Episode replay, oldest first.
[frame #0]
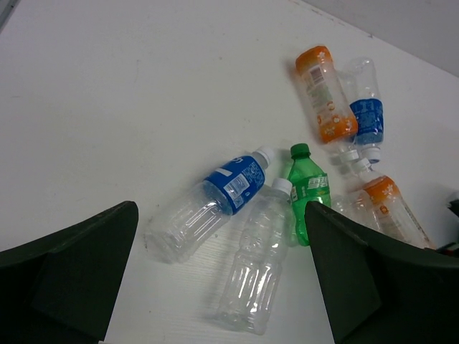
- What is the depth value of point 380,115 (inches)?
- 19.7 inches.
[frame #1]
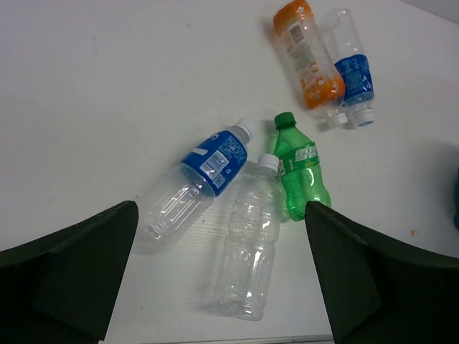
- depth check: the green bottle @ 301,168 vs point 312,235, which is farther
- That's the green bottle @ 301,168.
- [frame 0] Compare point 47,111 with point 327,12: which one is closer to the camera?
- Point 47,111 is closer.
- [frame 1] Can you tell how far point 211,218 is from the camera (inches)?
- 14.6 inches, roughly.
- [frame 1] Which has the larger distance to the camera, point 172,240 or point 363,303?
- That's point 172,240.
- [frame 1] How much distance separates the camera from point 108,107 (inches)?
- Around 14.2 inches.
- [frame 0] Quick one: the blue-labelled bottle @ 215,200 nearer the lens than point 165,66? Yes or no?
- yes
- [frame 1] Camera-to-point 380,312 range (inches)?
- 2.9 inches from the camera.
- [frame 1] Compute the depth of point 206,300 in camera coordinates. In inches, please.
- Roughly 13.5 inches from the viewpoint.
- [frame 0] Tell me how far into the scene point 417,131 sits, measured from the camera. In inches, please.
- Somewhere near 23.9 inches.
